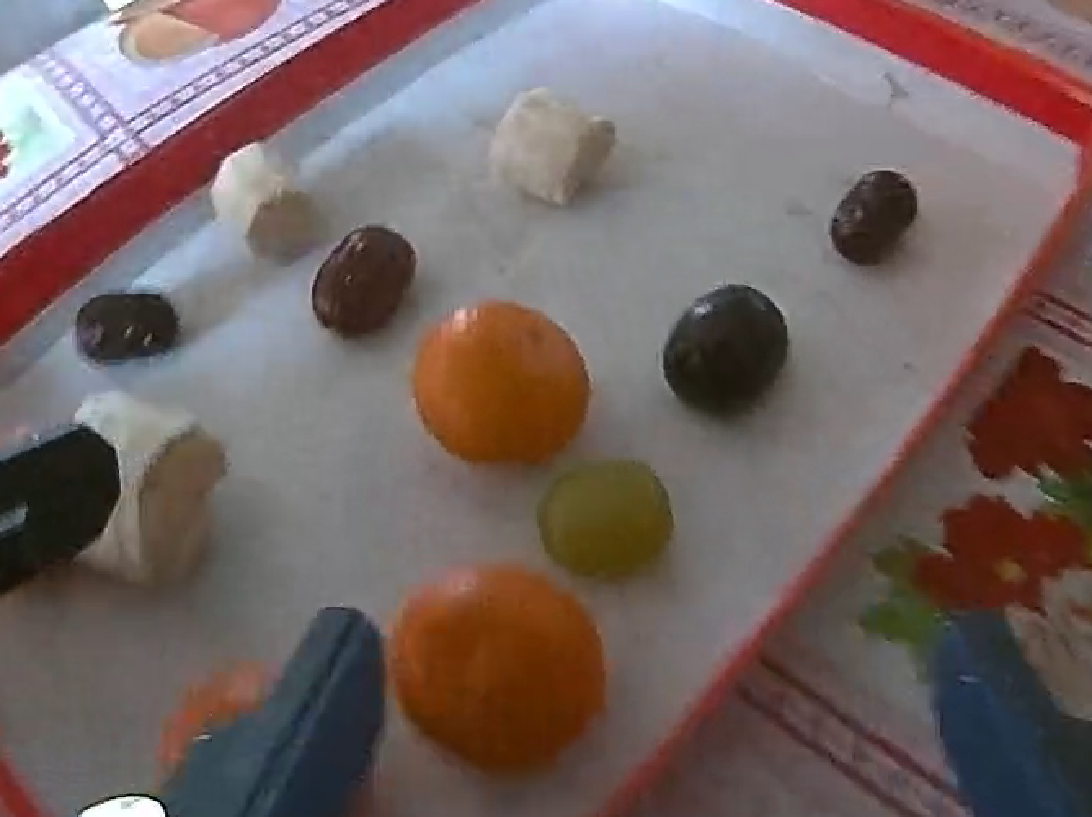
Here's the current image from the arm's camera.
Which vertical edge of the frame is not the closest one to the red-rimmed tray at (1083, 175), left or right?

left

To keep a napkin apart from the red-rimmed tray at (1083, 175), which side of the photo, left or right, should it be placed on?

left

If the photo is trimmed a little at a time from the bottom, which of the dark grape at (727, 346) or the green grape at (604, 517) gets cut off first?

the green grape

